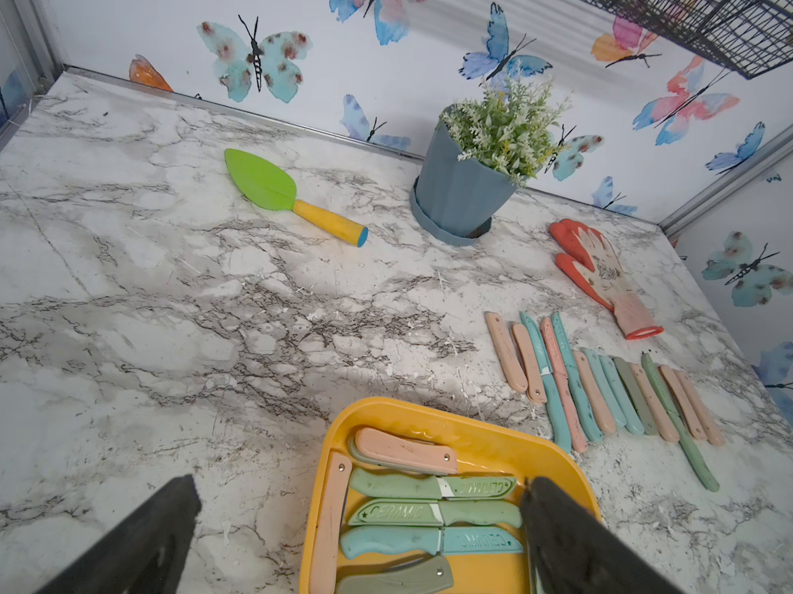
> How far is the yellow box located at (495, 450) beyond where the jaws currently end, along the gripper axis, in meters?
0.154 m
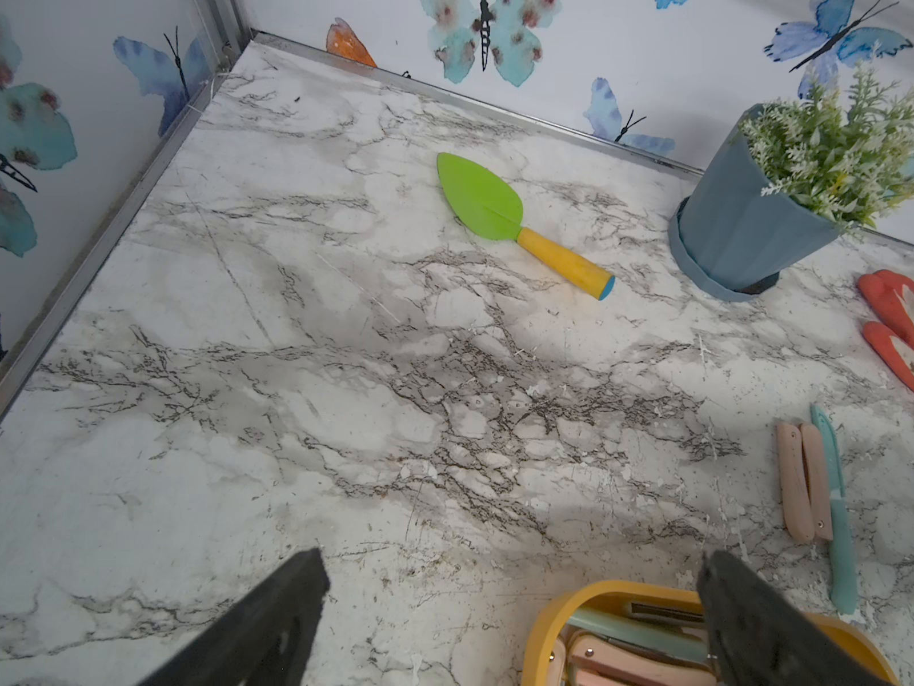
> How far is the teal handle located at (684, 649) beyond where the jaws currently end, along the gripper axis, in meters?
0.074 m
